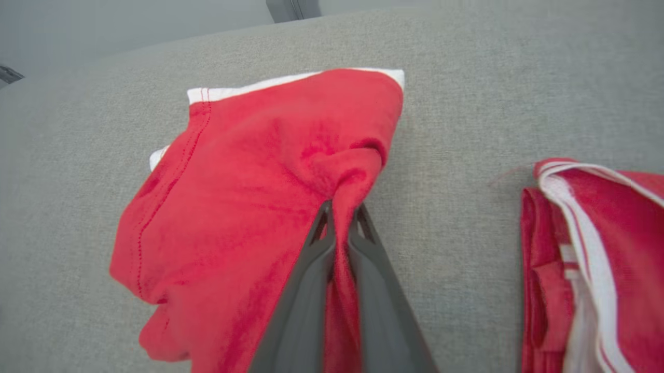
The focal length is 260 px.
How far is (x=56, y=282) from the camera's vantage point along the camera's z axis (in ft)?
0.66

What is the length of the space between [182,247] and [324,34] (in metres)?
0.23

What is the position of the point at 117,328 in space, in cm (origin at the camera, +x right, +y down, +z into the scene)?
(-15.3, 10.2, 17.7)

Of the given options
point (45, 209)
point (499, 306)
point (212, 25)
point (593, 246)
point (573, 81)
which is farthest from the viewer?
point (212, 25)

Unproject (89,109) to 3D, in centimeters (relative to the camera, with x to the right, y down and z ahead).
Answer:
(-27.2, -8.7, 27.7)

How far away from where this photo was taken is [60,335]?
18.6cm

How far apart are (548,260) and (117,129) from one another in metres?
0.36

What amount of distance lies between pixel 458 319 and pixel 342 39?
0.802ft

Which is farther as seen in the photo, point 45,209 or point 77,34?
point 77,34

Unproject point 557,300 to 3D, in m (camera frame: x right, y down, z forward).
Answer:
(0.109, 0.055, 0.118)

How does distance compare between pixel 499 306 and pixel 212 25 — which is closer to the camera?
pixel 499 306

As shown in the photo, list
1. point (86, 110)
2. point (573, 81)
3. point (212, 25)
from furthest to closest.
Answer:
point (212, 25)
point (86, 110)
point (573, 81)

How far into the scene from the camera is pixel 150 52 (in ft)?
0.99

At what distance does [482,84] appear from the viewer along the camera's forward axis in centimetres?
18.9

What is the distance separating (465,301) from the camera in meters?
0.14

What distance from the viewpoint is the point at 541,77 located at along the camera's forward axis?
18.3 cm

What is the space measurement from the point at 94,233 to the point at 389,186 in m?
0.24

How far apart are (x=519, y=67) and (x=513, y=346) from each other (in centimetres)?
19.2

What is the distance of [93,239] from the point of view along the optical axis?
0.678 feet

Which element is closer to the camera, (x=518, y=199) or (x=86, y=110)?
(x=518, y=199)

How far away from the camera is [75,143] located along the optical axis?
0.26 metres

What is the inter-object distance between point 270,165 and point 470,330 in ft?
0.48

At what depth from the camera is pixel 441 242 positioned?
0.15m
